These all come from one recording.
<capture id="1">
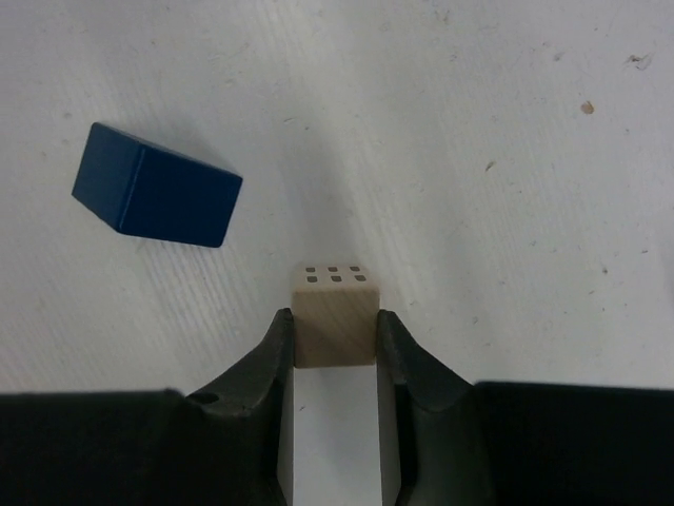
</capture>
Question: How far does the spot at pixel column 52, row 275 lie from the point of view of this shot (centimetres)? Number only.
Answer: 15.8

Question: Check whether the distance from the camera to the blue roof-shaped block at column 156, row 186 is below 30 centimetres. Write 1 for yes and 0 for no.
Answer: 1

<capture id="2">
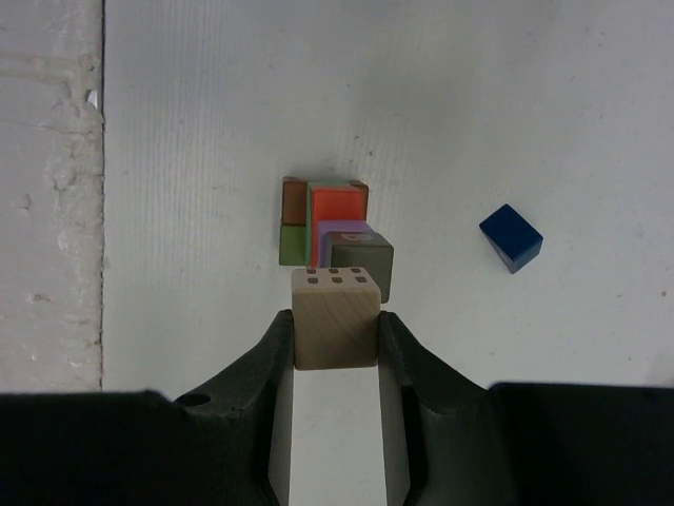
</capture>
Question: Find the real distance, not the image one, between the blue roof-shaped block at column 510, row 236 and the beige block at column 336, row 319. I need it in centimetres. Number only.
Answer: 23.2

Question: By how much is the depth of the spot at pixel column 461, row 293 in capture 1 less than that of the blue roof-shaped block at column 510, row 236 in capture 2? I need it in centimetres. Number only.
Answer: 14.8

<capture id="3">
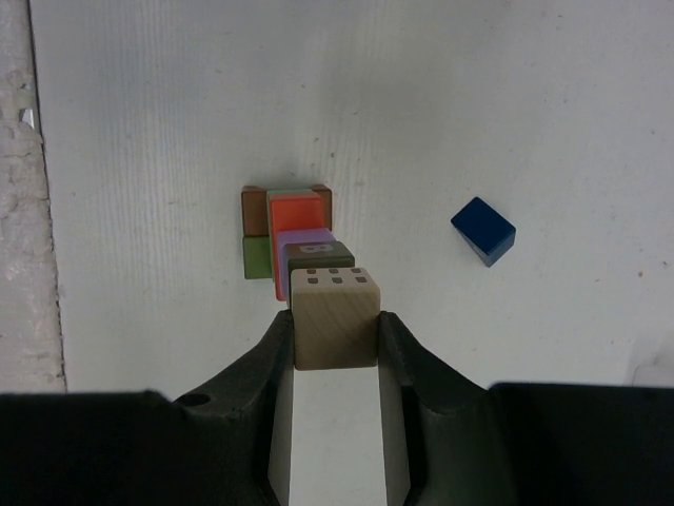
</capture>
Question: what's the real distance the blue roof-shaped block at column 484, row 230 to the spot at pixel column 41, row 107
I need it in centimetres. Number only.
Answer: 31.1

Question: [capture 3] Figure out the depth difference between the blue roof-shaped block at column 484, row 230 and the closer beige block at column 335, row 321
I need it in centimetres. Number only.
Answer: 17.8

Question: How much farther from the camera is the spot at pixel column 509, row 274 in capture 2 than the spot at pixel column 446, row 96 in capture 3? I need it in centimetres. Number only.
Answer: 5.5

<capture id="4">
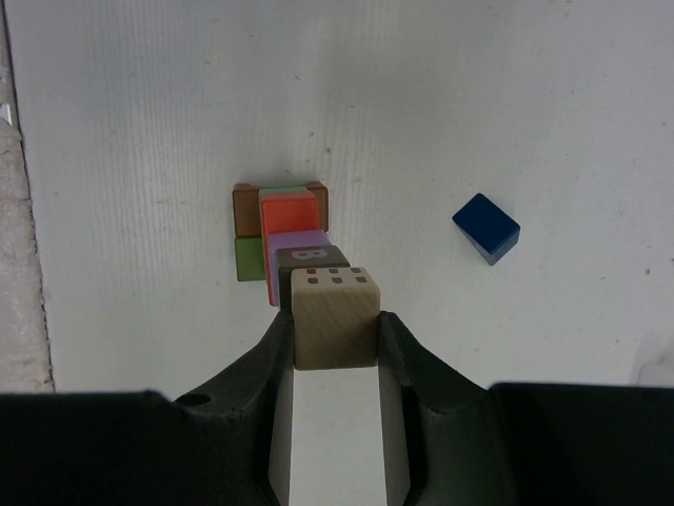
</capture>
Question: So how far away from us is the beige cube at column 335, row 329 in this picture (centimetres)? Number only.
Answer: 14.4

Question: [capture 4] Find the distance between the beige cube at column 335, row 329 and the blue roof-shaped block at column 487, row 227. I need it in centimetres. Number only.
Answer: 20.1

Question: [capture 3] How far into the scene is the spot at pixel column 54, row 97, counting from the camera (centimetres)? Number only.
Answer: 25.3

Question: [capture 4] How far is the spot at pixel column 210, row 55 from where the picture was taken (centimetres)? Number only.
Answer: 25.3

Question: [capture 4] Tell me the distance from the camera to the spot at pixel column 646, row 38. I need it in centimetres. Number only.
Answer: 30.5

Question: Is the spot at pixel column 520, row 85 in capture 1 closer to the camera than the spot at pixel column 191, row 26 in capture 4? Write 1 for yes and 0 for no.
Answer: 1

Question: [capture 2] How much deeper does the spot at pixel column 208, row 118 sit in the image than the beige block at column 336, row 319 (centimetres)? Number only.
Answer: 14.5

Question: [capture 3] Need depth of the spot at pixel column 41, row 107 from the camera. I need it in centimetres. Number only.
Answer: 25.3

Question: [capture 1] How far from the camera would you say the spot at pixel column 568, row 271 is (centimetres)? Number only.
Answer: 18.2

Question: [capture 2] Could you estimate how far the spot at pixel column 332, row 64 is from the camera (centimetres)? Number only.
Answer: 28.9

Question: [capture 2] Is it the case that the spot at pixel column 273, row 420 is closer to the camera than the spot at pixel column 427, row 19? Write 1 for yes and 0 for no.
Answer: 1

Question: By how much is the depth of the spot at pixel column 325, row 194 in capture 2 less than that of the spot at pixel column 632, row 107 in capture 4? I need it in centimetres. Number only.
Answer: 7.8

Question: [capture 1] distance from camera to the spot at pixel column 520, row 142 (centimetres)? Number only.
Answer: 16.9

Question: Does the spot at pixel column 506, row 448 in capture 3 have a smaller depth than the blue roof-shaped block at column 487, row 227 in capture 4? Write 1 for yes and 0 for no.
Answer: 1

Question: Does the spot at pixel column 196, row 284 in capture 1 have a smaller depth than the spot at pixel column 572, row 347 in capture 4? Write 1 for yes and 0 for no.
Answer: 1

